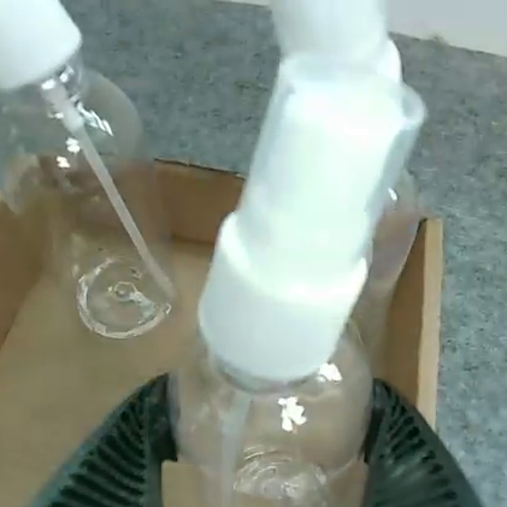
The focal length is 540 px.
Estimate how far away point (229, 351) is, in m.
0.079
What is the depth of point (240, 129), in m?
0.267
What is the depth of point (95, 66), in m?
0.285
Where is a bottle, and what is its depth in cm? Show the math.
Pixel: (77, 180)
Opposite edges: (3, 180), (142, 130)
Apparent size = √((142 - 3)² + (180 - 130)²) = 148 px
Real size ≈ 3.9 cm
Distance from the camera = focal length · real size / apparent size = 540 · 3.9 / 148 = 14.2 cm
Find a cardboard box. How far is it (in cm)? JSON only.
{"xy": [0, 384], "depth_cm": 19.4}
